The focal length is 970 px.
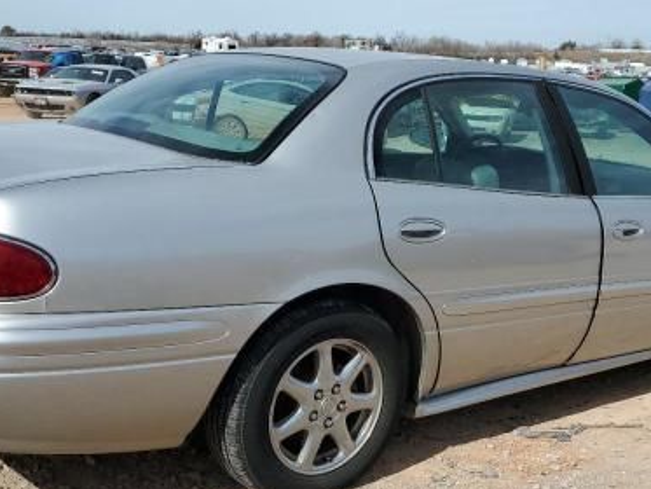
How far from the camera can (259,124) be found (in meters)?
3.39

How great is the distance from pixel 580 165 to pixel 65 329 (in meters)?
2.28

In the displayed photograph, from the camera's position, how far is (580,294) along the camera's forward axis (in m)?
3.91

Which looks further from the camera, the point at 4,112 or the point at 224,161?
the point at 4,112

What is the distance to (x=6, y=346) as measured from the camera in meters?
2.68

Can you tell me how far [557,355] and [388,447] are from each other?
823 millimetres

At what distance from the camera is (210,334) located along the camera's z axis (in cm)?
295

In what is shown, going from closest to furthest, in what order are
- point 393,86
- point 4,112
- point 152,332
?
point 152,332, point 393,86, point 4,112

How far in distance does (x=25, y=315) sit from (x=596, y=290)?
232 cm

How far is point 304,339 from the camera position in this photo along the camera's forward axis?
3143 mm

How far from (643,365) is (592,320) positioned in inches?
50.4

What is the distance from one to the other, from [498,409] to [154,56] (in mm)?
45072

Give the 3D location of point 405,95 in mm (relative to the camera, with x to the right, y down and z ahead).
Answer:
(297, -549, 3570)

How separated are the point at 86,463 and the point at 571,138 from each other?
7.64 ft

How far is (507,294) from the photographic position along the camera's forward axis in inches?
144

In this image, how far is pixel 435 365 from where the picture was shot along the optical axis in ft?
11.7

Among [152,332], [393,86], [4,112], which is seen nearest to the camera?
[152,332]

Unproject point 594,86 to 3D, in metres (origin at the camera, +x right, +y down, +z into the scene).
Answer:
(1.23, -0.72, 4.38)

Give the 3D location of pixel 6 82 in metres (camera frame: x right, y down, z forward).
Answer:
(-11.80, -5.96, 36.66)

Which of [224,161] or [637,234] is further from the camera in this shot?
[637,234]

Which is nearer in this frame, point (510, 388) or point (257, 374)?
point (257, 374)

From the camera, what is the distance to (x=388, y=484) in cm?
353

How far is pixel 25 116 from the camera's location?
2378 centimetres
